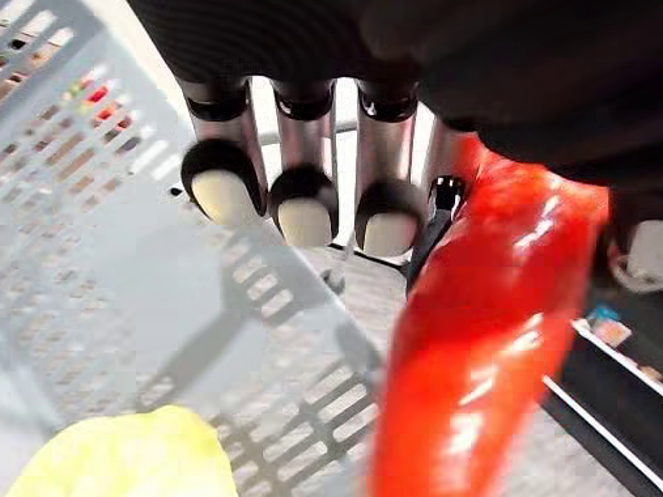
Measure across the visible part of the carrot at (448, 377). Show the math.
Real size ≈ 3.2 cm
Edge pixels: (389, 355), (534, 409)
Size in the image = √((534 - 389)² + (409 - 355)²) = 155 px
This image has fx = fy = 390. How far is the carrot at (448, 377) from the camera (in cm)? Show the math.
Distance from the camera = focal length · real size / size in the image = 390 · 3.2 / 155 = 8.1 cm
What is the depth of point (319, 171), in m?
0.112
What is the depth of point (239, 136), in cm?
10.1
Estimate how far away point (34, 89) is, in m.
0.239
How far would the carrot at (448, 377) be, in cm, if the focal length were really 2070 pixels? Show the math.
Distance from the camera = focal length · real size / size in the image = 2070 · 3.2 / 155 = 42.7 cm
